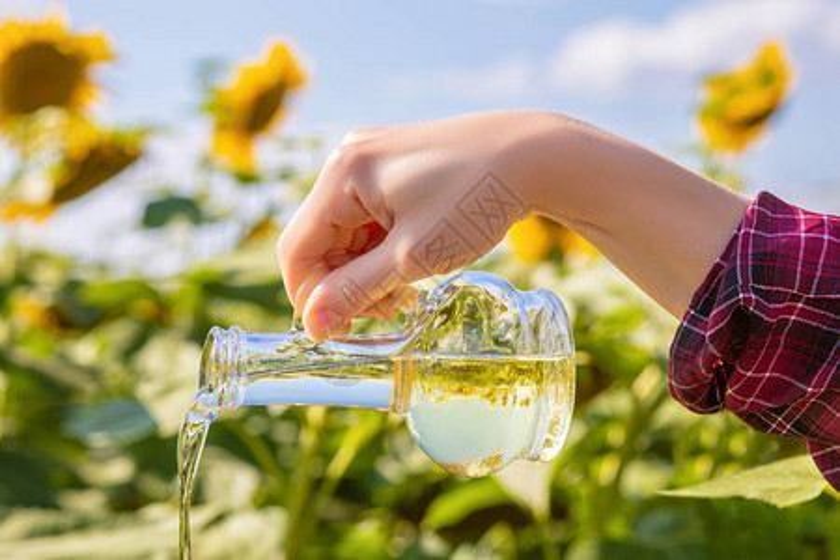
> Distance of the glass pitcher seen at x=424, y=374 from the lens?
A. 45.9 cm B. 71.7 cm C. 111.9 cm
B. 71.7 cm
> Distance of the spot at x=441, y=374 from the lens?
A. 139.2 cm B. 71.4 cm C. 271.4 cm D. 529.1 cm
B. 71.4 cm
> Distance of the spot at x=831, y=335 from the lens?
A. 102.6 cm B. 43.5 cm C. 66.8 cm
C. 66.8 cm
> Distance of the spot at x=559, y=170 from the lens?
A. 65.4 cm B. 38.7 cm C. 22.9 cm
A. 65.4 cm
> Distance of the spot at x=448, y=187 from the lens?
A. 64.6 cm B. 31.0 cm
A. 64.6 cm
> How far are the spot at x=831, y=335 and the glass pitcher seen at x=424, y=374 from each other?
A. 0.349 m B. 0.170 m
B. 0.170 m
